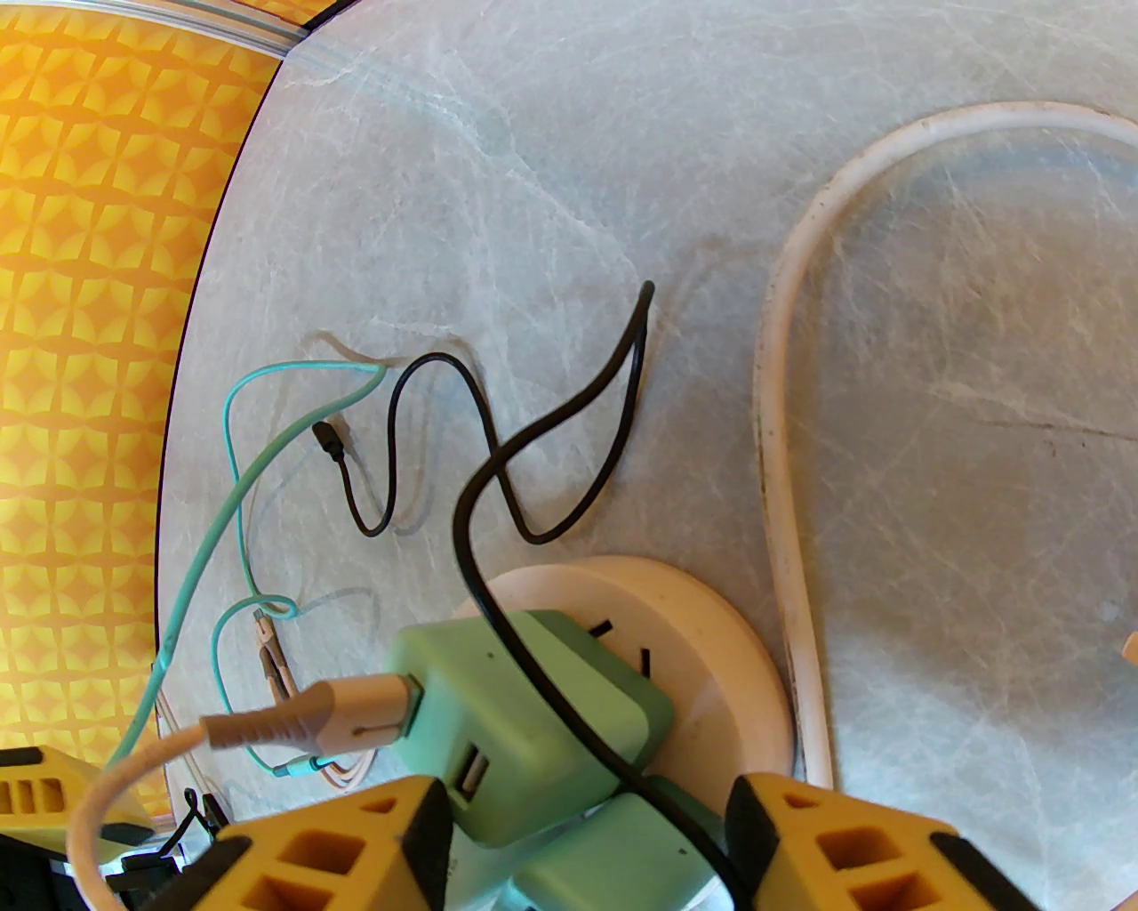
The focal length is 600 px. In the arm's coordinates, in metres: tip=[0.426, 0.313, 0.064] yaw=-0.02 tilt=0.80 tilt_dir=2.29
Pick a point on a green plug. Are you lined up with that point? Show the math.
Green plug: at (525, 713)
Going straight down, the gripper lands at: (652, 747)
Error right in the picture ~ -0.016 m
Error up in the picture ~ 0.009 m
Picture right, in the arm's axes = (cos(yaw), sin(yaw)) = (cos(-0.02), sin(-0.02)) = (1.000, -0.020)
Picture up, in the arm's axes = (-sin(yaw), cos(yaw)) = (0.020, 1.000)
Move = error right * picture right + error up * picture up = -0.016 * (1.000, -0.020) + 0.009 * (0.020, 1.000) = (-0.016, 0.009) m
Goal = tip + move = (0.426, 0.313) + (-0.016, 0.009) = (0.410, 0.322) m
Length of the move = sqrt((-0.016)**2 + 0.009**2) = 0.018 m
Lined up (within 0.02 m)? 0.018 < 0.02, so yes
